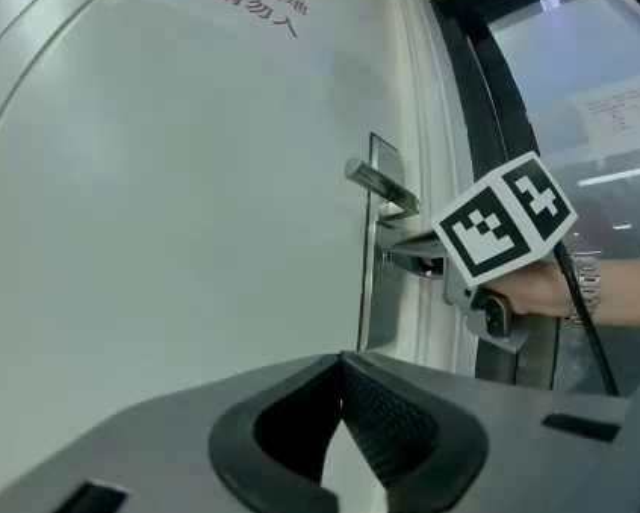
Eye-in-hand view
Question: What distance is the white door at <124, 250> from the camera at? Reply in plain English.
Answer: 6.1 inches from the camera.

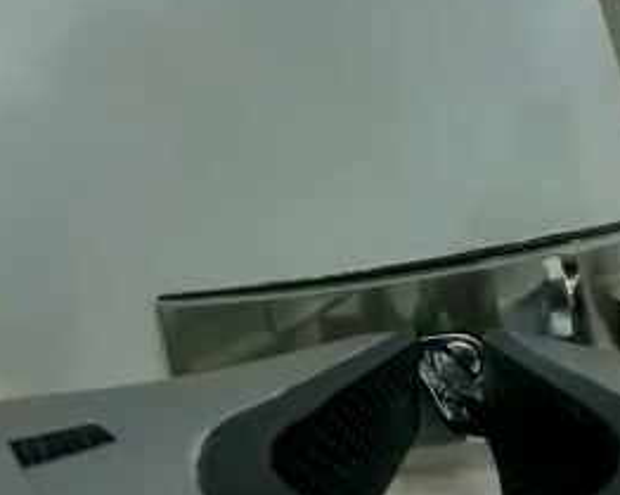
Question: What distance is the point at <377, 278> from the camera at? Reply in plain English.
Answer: 5.5 inches from the camera.

